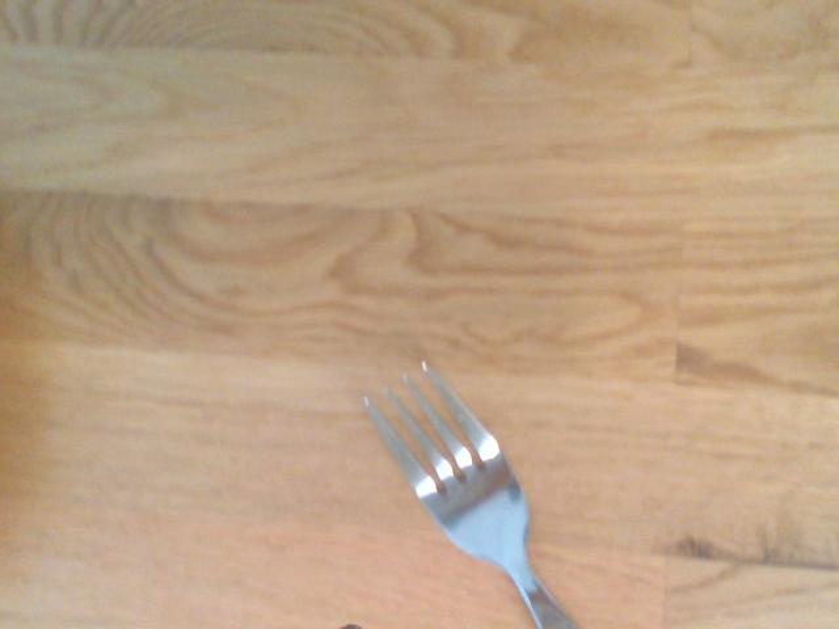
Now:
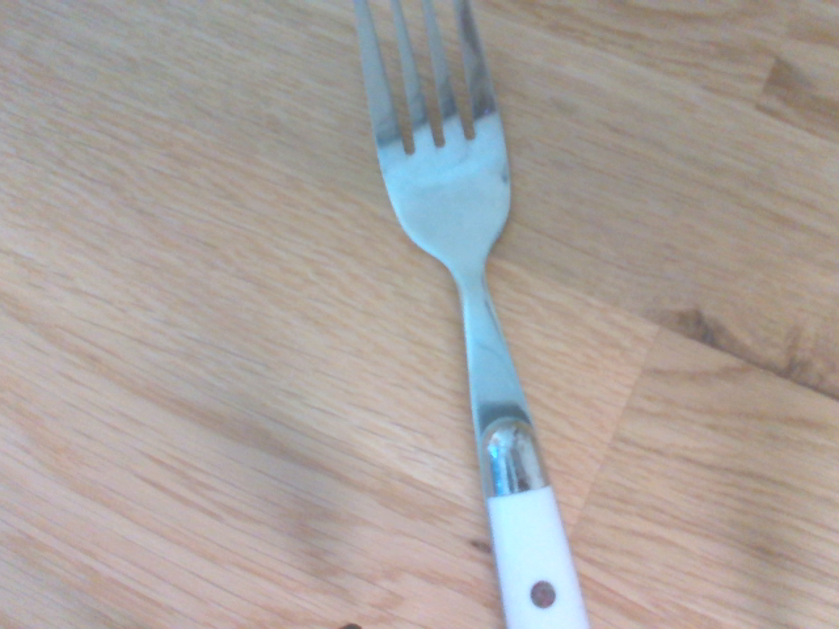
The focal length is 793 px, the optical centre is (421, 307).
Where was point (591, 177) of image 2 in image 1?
[579, 465]
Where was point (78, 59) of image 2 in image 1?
[175, 498]
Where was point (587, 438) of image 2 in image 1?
out of view
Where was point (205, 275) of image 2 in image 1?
out of view
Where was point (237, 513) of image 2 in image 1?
out of view
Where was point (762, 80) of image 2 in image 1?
[673, 362]
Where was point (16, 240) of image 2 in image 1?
out of view
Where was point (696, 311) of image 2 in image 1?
[688, 537]
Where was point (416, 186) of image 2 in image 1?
[457, 515]
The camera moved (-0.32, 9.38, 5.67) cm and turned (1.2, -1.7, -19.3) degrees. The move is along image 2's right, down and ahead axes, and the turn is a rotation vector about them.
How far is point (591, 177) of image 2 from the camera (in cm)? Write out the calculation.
In image 1: (579, 465)
Lens distortion: small
Corrected for the turn = (579, 465) rotated by (-1.2, 1.7, 19.3) degrees = (539, 531)
Shift in y = 531 - 177 = 354 px
Pixels from centre = 531 - 307 = 224 px
Depth = (focal length * move down - pixels from centre * move ahead) / shift = (793 * 9.38 - 224 * 5.67) / 354 = (7438.34 - 1270.08) / 354 = 6168.26 / 354 = 17.4 cm
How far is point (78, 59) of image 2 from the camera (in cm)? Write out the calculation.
In image 1: (175, 498)
Lens distortion: small
Corrected for the turn = (175, 498) rotated by (-1.2, 1.7, 19.3) degrees = (148, 426)
Shift in y = 426 - 59 = 367 px
Pixels from centre = 426 - 307 = 119 px
Depth = (focal length * move down - pixels from centre * move ahead) / shift = (793 * 9.38 - 119 * 5.67) / 367 = (7438.34 - 674.73) / 367 = 6763.61 / 367 = 18.4 cm
